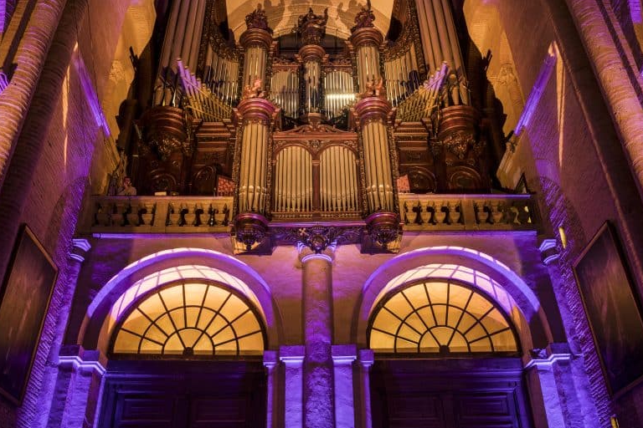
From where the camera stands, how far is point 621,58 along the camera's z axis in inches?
262

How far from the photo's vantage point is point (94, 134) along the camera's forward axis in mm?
9213

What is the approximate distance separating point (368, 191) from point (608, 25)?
3737 millimetres

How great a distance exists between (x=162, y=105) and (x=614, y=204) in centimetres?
711

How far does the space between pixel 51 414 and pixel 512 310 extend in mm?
6527

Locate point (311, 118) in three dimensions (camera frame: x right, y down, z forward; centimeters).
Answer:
(-17, -165, 1003)

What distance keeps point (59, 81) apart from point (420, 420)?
6.60m

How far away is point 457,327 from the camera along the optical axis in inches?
360

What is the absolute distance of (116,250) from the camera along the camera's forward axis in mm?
8661

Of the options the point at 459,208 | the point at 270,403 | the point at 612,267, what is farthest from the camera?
the point at 459,208

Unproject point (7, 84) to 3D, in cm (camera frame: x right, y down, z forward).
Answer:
(-334, -139, 614)

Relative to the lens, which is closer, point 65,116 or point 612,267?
point 612,267

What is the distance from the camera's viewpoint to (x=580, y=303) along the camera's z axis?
7600mm

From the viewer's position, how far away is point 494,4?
10.7m

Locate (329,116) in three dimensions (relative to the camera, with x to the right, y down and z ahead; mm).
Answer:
(154, -1903, 11367)

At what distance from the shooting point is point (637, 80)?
6409mm

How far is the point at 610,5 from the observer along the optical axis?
7130 millimetres

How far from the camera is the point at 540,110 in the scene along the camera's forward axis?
880 centimetres

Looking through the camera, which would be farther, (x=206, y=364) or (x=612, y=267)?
(x=206, y=364)

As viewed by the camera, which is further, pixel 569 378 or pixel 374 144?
pixel 374 144

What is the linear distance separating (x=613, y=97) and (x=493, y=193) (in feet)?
10.8

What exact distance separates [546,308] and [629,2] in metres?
4.08

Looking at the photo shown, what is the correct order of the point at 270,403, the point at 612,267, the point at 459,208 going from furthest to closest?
1. the point at 459,208
2. the point at 270,403
3. the point at 612,267
